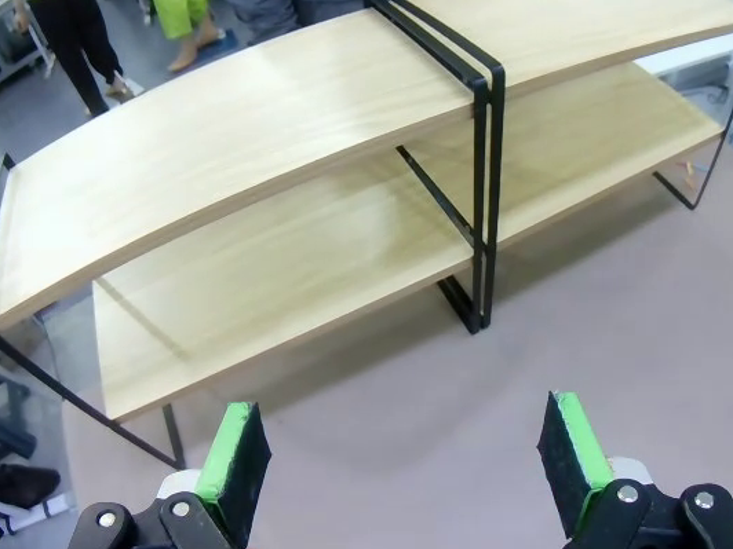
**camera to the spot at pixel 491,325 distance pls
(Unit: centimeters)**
60.4 centimeters

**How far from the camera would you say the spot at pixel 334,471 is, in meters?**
0.532 meters

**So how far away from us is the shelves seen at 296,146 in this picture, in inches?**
13.1 inches

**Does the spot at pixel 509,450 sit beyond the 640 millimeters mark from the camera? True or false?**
false

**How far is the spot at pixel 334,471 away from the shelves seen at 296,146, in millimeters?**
367 millimeters

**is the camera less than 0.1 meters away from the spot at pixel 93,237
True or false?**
false

